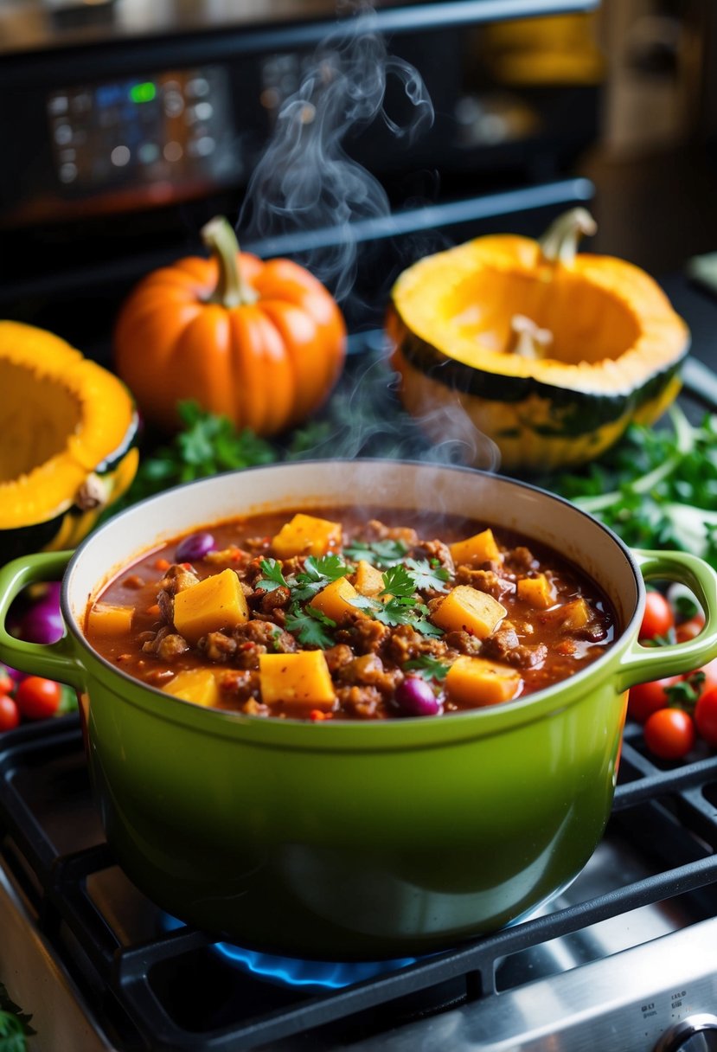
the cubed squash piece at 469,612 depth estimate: 0.761m.
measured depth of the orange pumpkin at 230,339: 1.088m.
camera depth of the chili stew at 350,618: 0.750m.
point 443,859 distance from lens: 0.686m.
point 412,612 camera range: 0.765m.
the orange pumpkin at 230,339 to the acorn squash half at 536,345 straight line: 0.177m.
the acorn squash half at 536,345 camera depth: 1.099m.
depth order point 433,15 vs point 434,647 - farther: Point 433,15.
